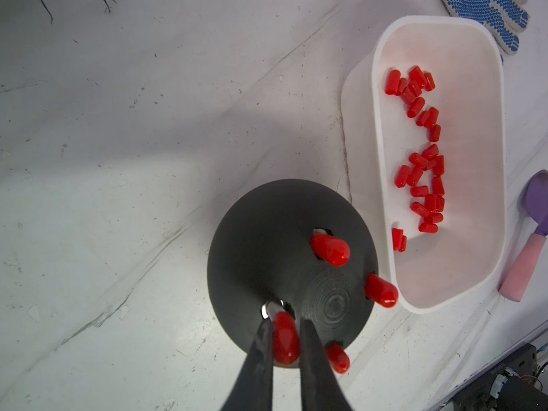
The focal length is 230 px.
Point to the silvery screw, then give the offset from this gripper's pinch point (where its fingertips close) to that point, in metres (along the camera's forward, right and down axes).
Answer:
[271, 309], offset (0.019, -0.008, -0.002)

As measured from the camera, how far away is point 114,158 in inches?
7.36

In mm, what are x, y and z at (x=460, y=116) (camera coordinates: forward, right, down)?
(251, 216, -97)

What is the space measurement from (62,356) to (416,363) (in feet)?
1.271

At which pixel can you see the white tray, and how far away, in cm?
[379, 141], 17.7 cm

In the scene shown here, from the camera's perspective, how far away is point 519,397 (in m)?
0.319

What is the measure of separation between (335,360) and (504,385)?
442mm

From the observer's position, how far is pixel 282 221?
0.124m

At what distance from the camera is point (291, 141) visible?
0.226 metres

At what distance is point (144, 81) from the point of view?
7.37 inches

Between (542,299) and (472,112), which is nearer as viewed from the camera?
(472,112)

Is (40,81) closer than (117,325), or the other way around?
(40,81)

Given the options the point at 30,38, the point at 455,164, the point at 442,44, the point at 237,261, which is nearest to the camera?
the point at 237,261

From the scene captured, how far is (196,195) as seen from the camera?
20.6 centimetres

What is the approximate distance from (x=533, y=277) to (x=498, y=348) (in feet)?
0.434

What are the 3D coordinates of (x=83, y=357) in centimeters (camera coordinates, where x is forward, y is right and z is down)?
(19.4, -14.9, 11.2)

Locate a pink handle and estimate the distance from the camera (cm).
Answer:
[523, 268], 32.9 cm

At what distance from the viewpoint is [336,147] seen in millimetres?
240

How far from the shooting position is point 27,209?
0.176 meters

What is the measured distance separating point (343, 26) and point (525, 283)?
432 mm
